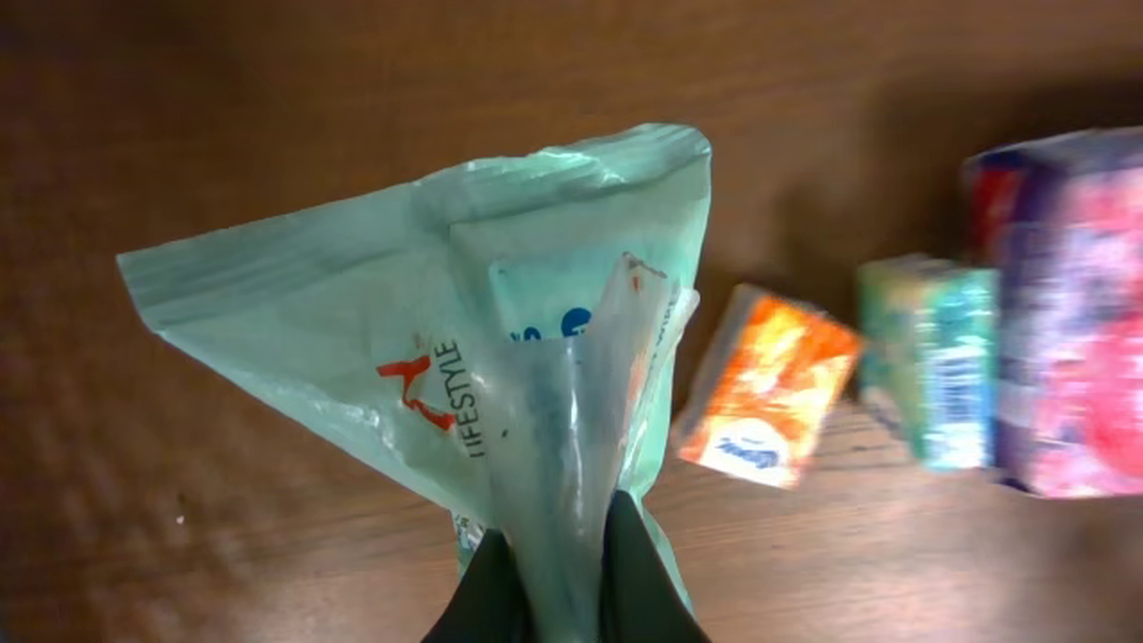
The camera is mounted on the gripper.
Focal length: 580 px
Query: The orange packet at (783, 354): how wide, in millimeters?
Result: 56mm
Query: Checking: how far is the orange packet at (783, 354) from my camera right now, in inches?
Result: 9.6in
